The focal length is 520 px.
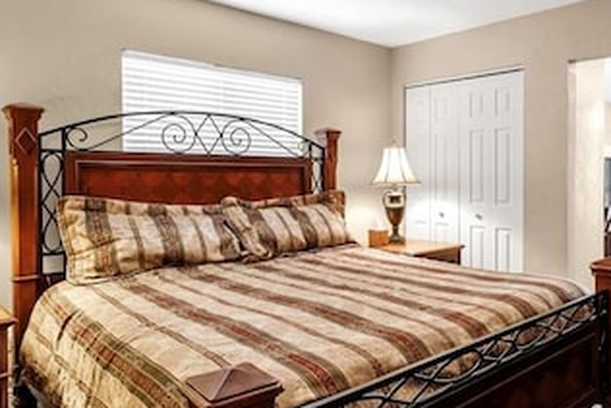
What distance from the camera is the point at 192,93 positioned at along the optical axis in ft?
12.7

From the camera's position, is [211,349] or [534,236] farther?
[534,236]

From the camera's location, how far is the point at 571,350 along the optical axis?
6.95 ft

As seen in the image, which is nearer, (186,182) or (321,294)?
(321,294)

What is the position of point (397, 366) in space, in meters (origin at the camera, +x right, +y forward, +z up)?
(0.28, 1.55, -0.48)

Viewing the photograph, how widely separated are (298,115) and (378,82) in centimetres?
98

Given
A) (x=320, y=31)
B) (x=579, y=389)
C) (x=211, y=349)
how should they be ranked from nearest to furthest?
(x=211, y=349) < (x=579, y=389) < (x=320, y=31)

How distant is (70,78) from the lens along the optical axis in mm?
3384

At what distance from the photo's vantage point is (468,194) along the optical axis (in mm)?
4375

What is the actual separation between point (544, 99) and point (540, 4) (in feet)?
2.26

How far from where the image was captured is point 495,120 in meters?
4.10

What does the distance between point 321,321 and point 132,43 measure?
251cm

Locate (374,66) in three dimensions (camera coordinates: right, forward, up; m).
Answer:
(0.67, 4.85, 1.29)

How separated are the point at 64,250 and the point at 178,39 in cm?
158

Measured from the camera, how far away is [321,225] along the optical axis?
3.56 metres

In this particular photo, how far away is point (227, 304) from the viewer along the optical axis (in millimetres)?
2193

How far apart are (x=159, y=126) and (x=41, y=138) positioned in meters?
0.72

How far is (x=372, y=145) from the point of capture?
15.9 feet

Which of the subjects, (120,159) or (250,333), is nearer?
(250,333)

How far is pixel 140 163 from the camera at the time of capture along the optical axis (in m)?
3.50

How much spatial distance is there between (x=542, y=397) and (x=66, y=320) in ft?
6.42

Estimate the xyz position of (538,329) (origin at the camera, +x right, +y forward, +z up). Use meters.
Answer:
(0.94, 1.99, -0.50)

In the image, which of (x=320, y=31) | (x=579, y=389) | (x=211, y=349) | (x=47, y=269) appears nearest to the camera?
(x=211, y=349)
